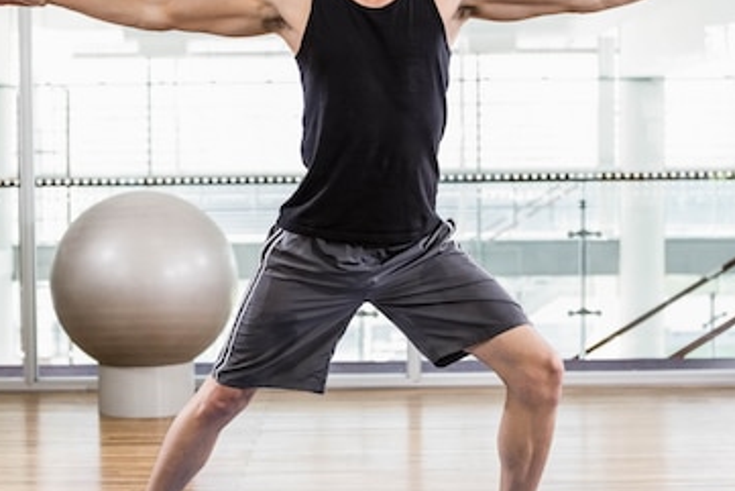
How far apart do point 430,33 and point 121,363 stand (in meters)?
2.34

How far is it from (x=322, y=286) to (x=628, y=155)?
119 inches

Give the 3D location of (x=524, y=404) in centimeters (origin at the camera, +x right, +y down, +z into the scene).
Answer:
(31, 32, 248)

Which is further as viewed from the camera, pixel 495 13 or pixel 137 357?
pixel 137 357

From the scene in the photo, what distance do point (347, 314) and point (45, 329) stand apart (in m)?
2.86

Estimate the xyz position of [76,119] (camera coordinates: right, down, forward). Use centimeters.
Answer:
(-120, -52, 507)

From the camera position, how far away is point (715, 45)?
16.9 ft

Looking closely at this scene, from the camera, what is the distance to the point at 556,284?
17.8ft

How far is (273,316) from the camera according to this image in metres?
2.46

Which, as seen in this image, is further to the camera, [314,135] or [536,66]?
[536,66]

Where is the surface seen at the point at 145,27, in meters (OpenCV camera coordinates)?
(-0.45, -0.44, 2.51)

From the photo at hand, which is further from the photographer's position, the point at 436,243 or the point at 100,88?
the point at 100,88

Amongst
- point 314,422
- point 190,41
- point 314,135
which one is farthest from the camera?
point 190,41

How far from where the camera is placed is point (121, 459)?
3.78 m

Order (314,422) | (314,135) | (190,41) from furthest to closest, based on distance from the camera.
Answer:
(190,41), (314,422), (314,135)

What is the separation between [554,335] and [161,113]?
6.32ft

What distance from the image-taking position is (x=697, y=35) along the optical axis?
16.9ft

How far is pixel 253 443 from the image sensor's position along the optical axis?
13.2 feet

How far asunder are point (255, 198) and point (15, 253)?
1016mm

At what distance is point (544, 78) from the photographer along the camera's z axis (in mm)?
5133

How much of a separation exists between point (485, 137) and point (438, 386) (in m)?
1.06

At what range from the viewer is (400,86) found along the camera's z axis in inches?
94.5

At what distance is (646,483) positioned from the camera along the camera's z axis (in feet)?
11.3
